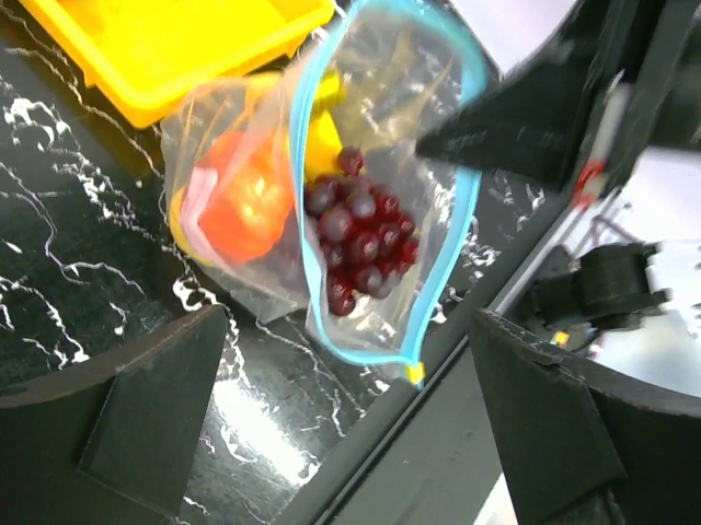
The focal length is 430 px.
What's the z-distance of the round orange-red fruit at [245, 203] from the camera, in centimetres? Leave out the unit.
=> 24.0
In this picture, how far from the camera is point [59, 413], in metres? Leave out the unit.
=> 0.066
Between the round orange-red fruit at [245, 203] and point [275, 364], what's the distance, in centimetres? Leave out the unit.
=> 18.3
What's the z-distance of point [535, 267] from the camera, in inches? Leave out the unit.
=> 22.0
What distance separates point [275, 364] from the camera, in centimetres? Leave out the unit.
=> 37.7
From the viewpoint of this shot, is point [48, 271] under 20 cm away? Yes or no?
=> no
